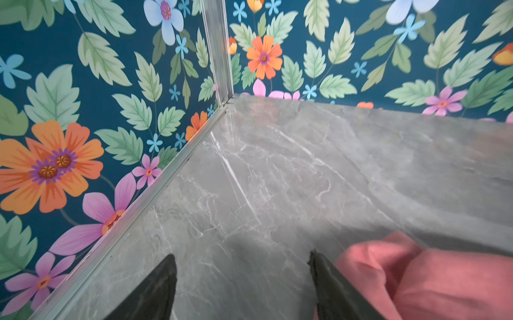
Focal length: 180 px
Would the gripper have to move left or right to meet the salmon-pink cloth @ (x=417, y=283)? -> right
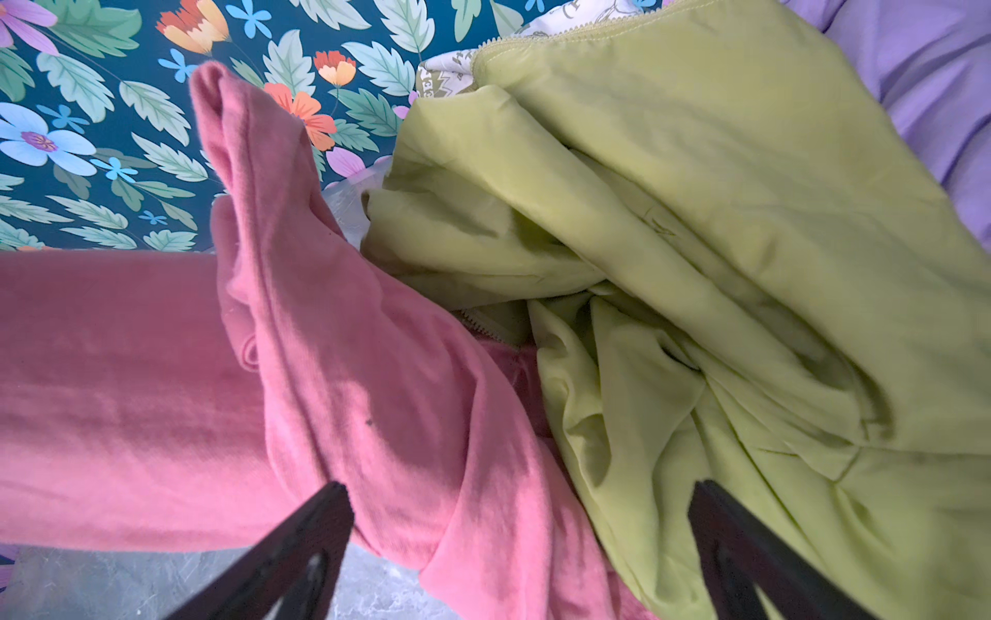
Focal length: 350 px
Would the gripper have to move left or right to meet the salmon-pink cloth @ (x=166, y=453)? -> left
